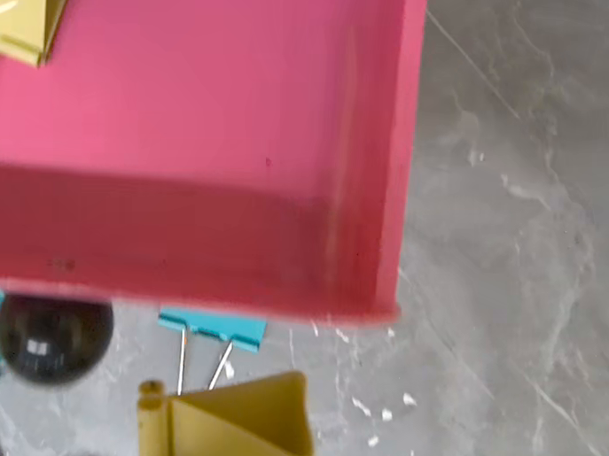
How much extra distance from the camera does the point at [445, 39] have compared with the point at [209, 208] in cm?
~15 centimeters.
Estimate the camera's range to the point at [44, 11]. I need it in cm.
~15 centimeters.
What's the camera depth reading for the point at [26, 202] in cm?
~16 centimeters.
